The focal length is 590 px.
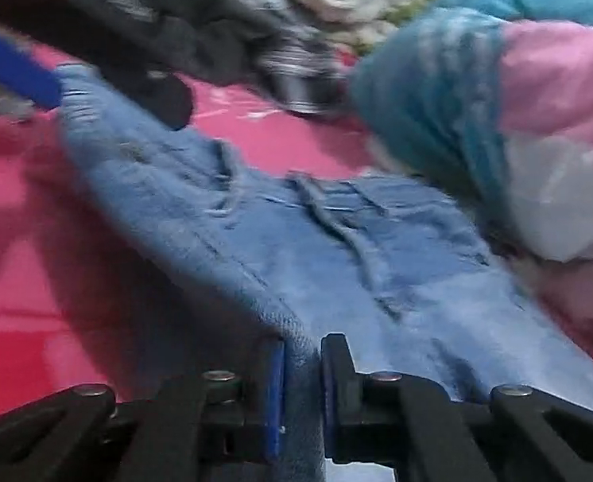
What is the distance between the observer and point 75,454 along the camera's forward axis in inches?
2.86

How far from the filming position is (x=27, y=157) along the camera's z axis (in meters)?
0.27

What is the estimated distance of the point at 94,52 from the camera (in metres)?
0.16

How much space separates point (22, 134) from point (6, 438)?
246mm

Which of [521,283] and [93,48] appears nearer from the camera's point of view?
[93,48]

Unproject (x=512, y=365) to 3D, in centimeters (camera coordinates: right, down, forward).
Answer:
(12.9, 7.6, 33.6)

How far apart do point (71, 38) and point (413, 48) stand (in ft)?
1.13

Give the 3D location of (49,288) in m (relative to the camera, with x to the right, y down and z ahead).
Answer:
(-0.098, 0.020, 0.223)

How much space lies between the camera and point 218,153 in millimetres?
335

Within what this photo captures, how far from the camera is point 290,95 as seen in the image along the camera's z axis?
1.750ft

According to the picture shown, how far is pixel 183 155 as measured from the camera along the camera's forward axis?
1.029ft

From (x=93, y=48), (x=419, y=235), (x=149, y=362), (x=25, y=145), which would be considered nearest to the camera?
(x=93, y=48)

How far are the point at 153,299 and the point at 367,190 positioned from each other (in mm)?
228

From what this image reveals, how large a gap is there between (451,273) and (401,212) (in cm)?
6.2

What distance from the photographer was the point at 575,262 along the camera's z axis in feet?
1.49

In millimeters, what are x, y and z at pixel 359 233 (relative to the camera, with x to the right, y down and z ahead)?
(38, -4, 361)

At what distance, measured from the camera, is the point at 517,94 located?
41.9 cm

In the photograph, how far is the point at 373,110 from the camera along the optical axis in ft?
1.81

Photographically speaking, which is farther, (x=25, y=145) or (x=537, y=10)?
(x=537, y=10)

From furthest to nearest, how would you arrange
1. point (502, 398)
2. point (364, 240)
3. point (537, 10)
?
point (537, 10) → point (364, 240) → point (502, 398)

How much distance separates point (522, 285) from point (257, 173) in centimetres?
25.7

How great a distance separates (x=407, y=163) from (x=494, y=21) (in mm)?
183

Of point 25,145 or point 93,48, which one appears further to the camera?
point 25,145
